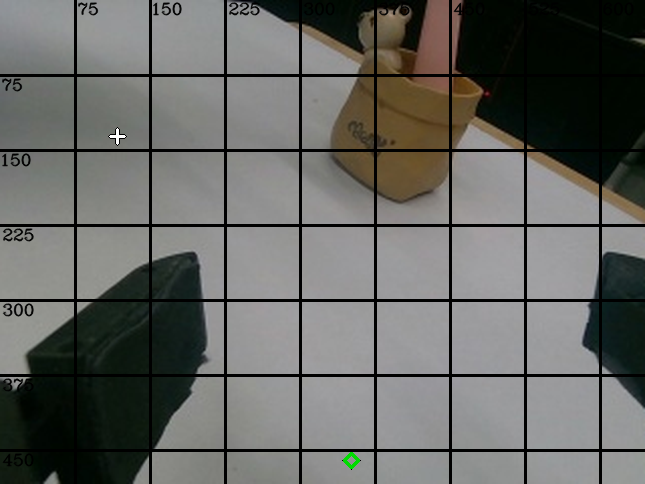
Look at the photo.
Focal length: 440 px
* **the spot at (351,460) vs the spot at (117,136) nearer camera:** The spot at (351,460)
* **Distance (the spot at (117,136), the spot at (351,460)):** 9.2 inches
